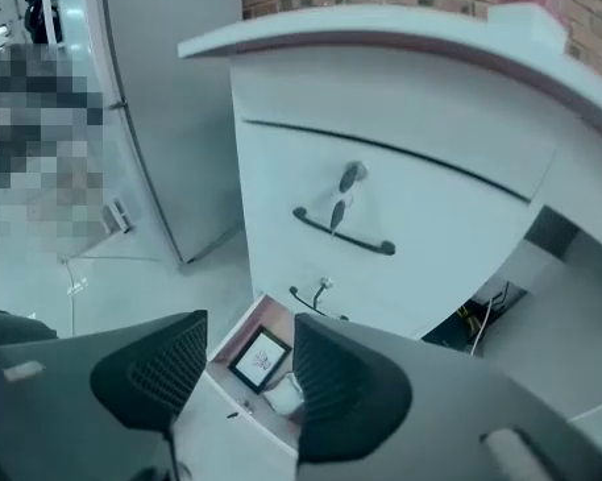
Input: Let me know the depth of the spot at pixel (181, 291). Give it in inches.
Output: 27.8 in, roughly.
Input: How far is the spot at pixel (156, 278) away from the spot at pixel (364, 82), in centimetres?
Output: About 95.2 cm apart.
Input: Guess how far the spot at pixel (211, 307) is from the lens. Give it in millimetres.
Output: 686 mm.
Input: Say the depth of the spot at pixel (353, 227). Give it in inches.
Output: About 8.6 in from the camera.
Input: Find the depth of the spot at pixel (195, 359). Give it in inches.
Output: Its depth is about 3.2 in.
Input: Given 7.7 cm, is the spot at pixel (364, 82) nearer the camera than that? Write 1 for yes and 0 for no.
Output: 0
